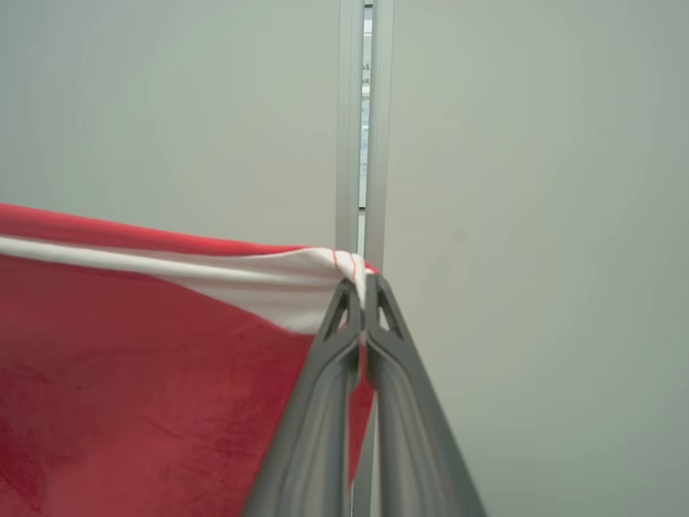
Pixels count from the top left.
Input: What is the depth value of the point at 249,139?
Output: approx. 18.1 inches
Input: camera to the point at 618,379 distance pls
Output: approx. 18.4 inches
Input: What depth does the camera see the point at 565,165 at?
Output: approx. 17.0 inches
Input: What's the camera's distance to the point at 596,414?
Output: approx. 18.9 inches
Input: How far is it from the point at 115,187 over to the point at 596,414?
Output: approx. 29.2 inches
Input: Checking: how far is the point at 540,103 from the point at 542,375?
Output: approx. 14.1 inches
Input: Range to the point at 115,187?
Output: approx. 19.0 inches
